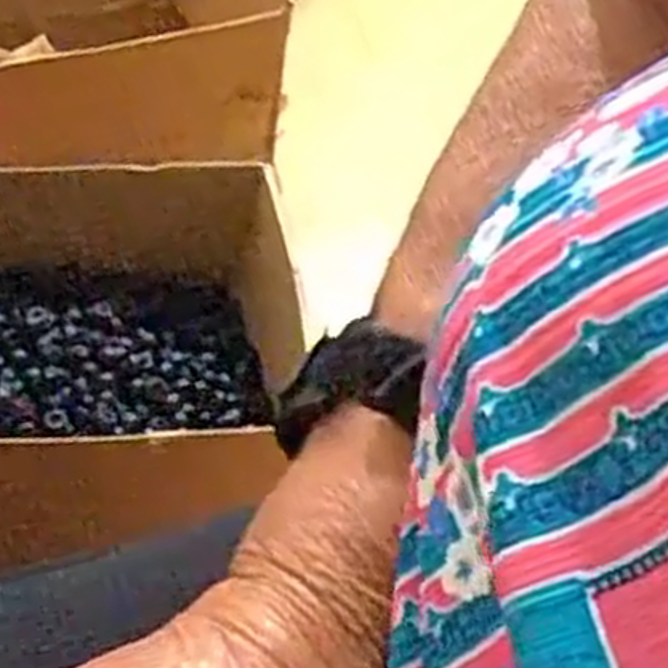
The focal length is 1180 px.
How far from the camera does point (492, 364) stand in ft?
0.665

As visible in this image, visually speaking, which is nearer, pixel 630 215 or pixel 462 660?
pixel 630 215

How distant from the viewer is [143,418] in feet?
2.767

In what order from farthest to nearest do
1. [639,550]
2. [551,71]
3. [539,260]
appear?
[551,71], [539,260], [639,550]

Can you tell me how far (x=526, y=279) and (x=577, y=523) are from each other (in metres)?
0.044

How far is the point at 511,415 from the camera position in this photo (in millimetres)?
196

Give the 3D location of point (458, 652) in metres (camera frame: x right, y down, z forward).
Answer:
(0.022, 0.057, 0.214)

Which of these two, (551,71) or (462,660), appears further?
(551,71)

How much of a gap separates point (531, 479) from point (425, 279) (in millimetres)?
111

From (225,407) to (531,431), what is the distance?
701 millimetres

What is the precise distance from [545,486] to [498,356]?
25mm

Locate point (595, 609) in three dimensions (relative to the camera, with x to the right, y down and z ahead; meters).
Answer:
(0.037, 0.040, 0.177)

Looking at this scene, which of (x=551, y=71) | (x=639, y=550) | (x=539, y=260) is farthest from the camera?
(x=551, y=71)

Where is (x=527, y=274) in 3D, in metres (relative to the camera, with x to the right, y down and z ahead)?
(0.032, -0.010, 0.204)

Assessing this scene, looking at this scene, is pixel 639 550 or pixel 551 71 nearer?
pixel 639 550

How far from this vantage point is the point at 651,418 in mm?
174

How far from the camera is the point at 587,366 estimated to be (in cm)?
18.6

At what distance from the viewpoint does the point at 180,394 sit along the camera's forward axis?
0.872 meters

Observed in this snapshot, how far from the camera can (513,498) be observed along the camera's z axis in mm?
190

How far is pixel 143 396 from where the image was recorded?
0.858 metres

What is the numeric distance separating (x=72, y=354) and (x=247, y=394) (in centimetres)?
13.7

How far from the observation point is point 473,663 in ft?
0.692

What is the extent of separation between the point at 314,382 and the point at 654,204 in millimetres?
126
